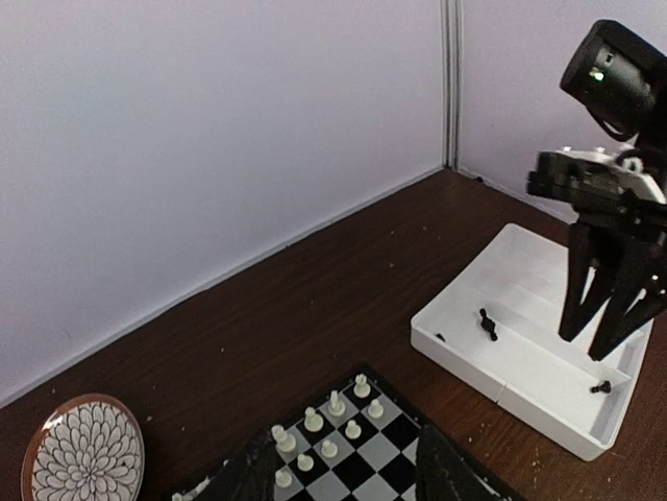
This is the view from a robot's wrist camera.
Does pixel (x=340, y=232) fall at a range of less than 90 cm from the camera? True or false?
true
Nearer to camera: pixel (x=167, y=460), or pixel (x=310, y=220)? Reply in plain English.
Pixel (x=167, y=460) is nearer.
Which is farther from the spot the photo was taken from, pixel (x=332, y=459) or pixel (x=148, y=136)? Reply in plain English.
That's pixel (x=148, y=136).
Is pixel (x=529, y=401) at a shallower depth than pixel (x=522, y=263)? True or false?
true
